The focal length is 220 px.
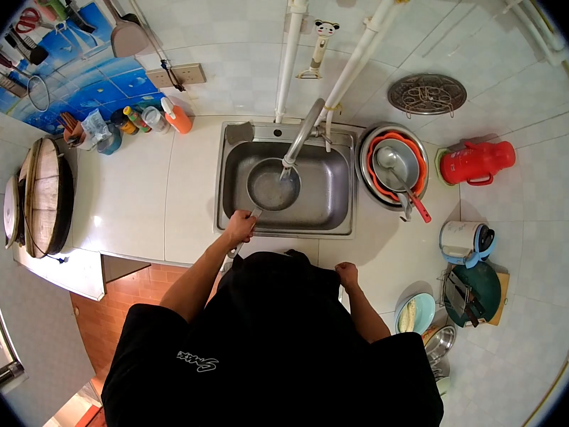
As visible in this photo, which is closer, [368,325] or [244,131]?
[368,325]

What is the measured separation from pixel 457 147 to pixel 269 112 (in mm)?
892

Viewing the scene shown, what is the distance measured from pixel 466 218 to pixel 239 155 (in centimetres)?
119.2

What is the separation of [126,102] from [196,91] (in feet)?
0.983

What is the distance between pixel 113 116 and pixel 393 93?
1024 millimetres

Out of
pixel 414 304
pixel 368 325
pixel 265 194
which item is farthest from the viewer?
pixel 414 304

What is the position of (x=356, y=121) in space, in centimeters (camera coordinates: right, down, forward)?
(29.0, -36.8, 78.9)

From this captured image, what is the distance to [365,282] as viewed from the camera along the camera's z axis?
83.8 cm

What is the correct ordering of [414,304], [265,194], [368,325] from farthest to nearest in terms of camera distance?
[414,304] > [265,194] > [368,325]

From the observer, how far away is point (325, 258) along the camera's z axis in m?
0.812

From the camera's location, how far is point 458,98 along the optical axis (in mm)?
446

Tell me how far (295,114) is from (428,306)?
102.9cm

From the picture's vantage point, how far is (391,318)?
0.820m

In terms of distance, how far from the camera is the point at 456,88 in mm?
410

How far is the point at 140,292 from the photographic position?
56.22 inches

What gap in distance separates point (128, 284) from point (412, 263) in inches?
78.56

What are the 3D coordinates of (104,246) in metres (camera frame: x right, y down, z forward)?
(-0.812, 0.147, 0.733)

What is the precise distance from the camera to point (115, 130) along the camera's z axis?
2.287 ft

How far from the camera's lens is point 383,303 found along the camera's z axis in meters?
0.837

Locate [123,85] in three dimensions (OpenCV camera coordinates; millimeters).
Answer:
(-516, -413, 467)

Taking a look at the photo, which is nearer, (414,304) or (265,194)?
(265,194)

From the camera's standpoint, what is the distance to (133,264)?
3.404 ft

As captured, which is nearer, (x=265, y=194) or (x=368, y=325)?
(x=368, y=325)
